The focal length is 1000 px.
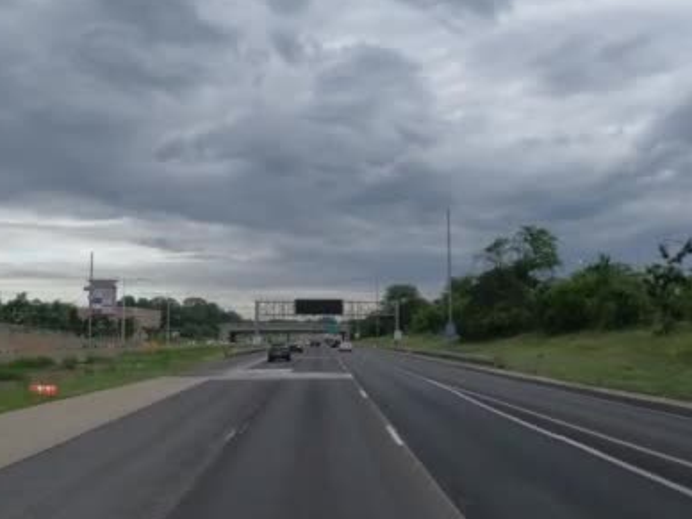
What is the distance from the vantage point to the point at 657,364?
166 ft

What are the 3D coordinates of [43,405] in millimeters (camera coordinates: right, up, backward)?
(-8483, -4104, -27825)

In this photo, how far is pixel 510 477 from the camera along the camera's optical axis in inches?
535

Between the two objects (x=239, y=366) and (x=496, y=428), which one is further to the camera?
(x=239, y=366)

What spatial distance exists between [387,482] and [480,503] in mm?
2072

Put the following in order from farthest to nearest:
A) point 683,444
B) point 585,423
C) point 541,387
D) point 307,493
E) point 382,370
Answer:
point 382,370
point 541,387
point 585,423
point 683,444
point 307,493

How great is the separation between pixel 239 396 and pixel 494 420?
12.0 metres

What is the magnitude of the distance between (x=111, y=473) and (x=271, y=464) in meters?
2.45

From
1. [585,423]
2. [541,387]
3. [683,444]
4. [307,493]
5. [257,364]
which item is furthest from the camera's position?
[257,364]

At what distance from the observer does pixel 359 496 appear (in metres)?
12.0

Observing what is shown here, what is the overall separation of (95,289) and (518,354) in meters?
33.1

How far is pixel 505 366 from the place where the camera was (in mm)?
57462

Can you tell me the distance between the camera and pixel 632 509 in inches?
436

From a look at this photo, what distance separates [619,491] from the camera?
1242 cm

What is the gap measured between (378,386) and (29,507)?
29321mm

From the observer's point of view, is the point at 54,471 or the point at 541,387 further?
the point at 541,387

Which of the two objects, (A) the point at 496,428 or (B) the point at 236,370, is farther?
(B) the point at 236,370

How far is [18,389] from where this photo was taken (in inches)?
1347

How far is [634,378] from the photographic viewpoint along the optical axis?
40996mm

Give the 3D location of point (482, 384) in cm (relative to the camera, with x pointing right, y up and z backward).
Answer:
(560, -513, -4113)

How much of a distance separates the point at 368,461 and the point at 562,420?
30.9ft

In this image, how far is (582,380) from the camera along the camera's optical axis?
138 ft

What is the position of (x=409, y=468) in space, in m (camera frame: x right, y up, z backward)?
(0.93, -3.06, -14.67)
